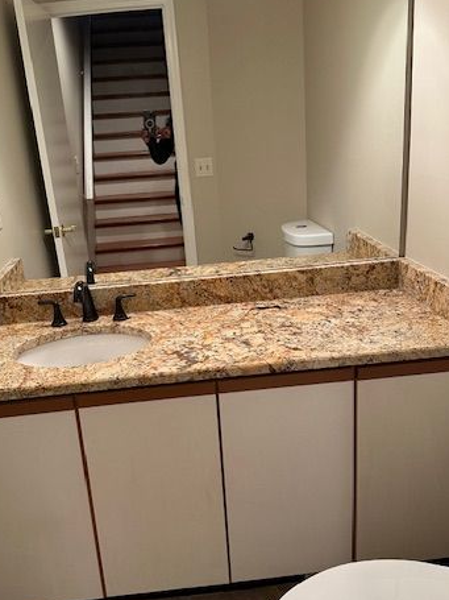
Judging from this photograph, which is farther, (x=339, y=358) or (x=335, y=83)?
(x=335, y=83)

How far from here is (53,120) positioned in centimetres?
201

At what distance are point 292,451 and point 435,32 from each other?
1.22m

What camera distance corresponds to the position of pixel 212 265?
202 cm

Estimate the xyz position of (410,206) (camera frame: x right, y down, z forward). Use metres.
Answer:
(0.59, -0.30, 1.92)

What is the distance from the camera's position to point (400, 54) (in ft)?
6.05

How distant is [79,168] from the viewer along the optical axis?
2.06 metres

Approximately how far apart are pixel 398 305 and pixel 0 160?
1.35m

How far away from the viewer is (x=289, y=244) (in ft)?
6.68

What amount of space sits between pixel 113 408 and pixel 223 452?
0.33 metres

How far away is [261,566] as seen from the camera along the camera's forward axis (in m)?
1.71

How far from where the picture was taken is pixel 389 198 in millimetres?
1969

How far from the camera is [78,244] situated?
201cm

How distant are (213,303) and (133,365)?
0.52 metres

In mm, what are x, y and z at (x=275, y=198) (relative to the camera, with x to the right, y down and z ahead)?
(171, -339, 1998)

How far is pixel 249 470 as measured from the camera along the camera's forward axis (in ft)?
5.31

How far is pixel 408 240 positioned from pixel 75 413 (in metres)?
1.19

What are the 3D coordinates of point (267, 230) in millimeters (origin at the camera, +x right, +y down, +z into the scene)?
(147, -236, 2025)

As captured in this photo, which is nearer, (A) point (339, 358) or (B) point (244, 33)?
(A) point (339, 358)

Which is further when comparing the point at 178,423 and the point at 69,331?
the point at 69,331

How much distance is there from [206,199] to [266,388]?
0.74m
